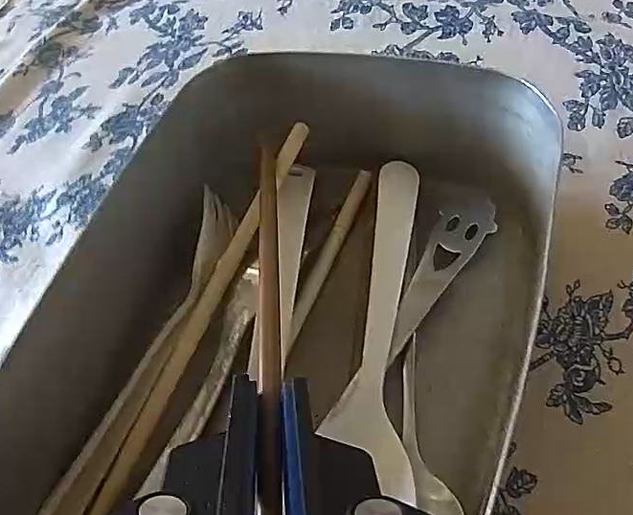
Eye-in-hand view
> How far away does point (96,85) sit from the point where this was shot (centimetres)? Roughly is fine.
around 31 centimetres
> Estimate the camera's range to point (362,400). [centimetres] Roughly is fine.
around 16 centimetres
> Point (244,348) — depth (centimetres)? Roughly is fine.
around 18 centimetres
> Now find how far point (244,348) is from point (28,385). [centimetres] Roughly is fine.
around 7 centimetres
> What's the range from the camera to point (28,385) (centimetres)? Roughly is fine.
around 14 centimetres
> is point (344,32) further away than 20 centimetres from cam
yep
